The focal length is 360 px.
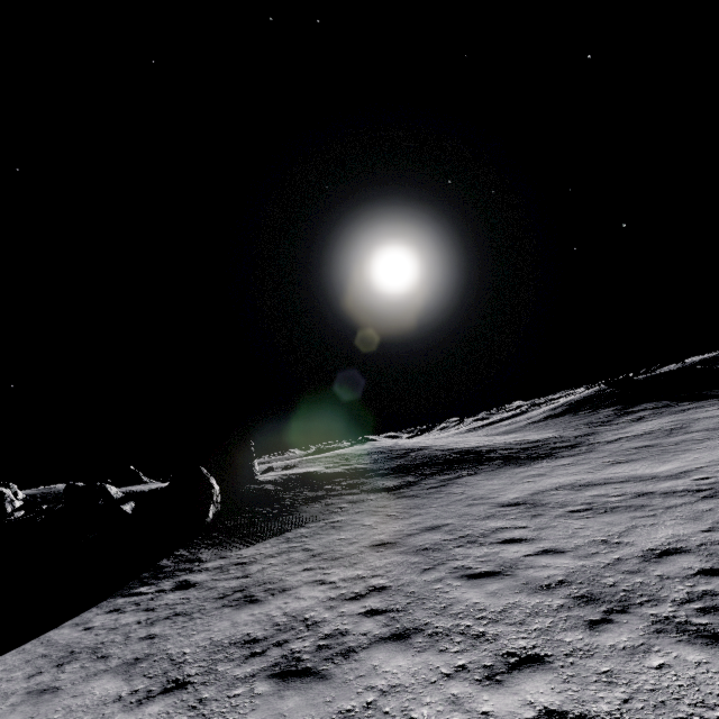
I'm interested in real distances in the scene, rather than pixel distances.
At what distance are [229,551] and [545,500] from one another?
12.4 metres

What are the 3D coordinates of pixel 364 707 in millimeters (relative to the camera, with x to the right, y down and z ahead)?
(65, 4458, 4609)

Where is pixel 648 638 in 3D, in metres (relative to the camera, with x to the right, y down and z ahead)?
(3.71, 3.58, 4.61)

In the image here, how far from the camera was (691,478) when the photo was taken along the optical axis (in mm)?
10547

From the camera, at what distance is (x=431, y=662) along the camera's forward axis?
17.0 feet

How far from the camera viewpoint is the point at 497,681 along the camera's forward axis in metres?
4.50

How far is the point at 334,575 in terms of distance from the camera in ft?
31.8

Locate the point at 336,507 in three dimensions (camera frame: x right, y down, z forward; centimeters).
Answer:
(-114, 731, 1778)

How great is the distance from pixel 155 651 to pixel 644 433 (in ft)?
74.5

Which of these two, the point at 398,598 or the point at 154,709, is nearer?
the point at 154,709

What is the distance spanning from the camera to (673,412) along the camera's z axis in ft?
76.1

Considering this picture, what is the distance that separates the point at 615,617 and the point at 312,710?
4454mm

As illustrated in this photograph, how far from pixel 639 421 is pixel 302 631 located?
81.9 feet

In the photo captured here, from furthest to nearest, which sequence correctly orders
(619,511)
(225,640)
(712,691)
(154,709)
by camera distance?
(619,511) → (225,640) → (154,709) → (712,691)

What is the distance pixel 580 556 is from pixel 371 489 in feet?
43.4

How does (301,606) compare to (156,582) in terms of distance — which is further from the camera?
(156,582)

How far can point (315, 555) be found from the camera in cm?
1185

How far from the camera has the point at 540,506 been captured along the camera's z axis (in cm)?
1141

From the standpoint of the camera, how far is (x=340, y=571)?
9922 millimetres

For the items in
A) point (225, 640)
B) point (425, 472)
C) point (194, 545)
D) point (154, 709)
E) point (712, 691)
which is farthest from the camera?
point (425, 472)

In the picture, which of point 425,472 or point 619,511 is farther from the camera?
point 425,472

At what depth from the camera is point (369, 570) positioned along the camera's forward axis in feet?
31.2

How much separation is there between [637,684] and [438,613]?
324 cm
